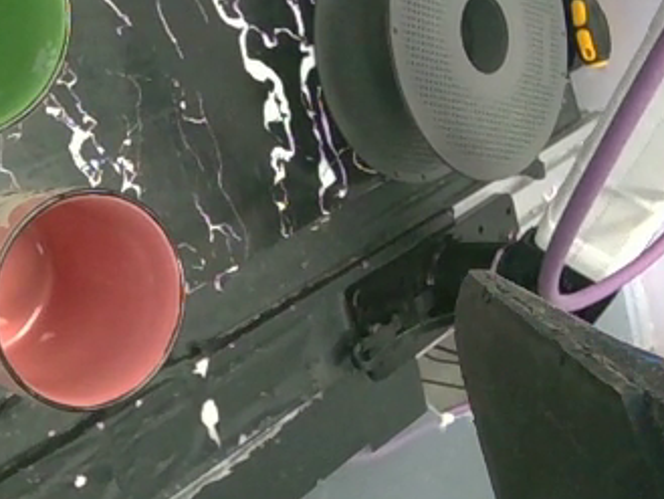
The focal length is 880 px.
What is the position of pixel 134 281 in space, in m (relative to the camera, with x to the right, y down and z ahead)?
(-0.086, 0.014, 0.371)

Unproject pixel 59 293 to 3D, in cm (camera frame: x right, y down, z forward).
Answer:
(-13.2, 2.2, 41.2)

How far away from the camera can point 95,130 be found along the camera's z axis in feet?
1.501

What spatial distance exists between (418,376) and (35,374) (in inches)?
14.14

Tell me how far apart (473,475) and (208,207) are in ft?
1.099

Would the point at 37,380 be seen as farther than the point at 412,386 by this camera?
No

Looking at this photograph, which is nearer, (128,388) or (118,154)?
(128,388)

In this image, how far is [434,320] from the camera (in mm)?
647

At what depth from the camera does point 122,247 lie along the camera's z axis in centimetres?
36.6

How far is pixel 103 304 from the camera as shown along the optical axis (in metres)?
0.383

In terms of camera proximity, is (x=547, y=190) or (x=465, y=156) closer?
(x=465, y=156)

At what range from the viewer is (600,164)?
1.554 feet

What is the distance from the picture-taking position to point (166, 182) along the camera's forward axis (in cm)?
49.4

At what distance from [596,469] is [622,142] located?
0.380m

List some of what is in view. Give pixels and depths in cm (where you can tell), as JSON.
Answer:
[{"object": "ribbed grey disc", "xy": [461, 33], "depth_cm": 59.6}, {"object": "screwdriver", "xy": [576, 3]}]

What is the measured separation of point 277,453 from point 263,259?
0.123 metres

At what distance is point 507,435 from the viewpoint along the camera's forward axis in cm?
13.1

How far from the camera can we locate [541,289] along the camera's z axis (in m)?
0.539
